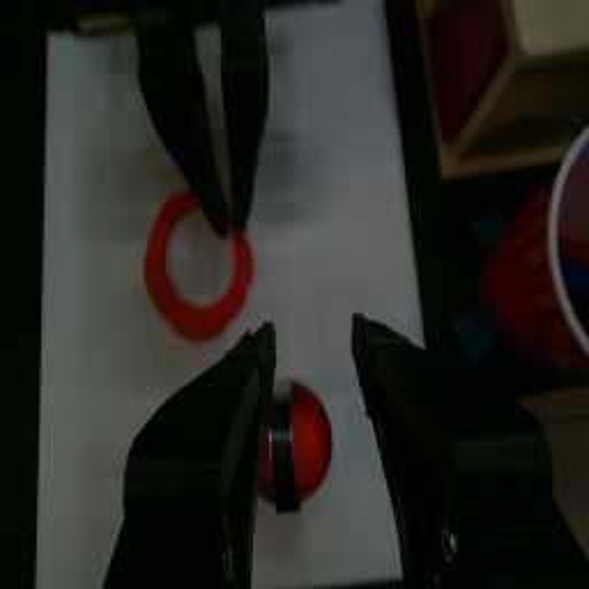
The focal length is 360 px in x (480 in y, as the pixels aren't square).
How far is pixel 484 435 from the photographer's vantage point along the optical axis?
0.235 ft

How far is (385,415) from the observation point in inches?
4.63

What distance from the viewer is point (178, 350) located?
0.24 meters

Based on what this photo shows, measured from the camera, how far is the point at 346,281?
0.24 metres

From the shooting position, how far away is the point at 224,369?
0.10 meters

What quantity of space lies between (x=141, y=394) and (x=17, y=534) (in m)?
0.10

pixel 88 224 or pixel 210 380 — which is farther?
pixel 88 224

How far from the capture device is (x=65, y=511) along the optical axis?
231mm

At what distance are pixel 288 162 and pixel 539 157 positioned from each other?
0.18m

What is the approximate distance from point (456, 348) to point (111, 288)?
0.24 meters

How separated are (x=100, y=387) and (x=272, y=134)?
0.579 feet

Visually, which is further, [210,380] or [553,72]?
[553,72]

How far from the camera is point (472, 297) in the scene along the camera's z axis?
24.2 cm

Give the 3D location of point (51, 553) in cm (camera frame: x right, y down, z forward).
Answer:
(-15.3, 12.3, 22.8)

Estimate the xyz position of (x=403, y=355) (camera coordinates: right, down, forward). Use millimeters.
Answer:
(33, 13, 106)

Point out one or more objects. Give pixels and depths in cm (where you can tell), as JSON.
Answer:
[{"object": "ring", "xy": [203, 258]}, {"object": "cutter", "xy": [302, 438], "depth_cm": 19.8}]

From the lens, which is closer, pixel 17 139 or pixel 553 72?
pixel 553 72

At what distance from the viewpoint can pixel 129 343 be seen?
0.796 feet
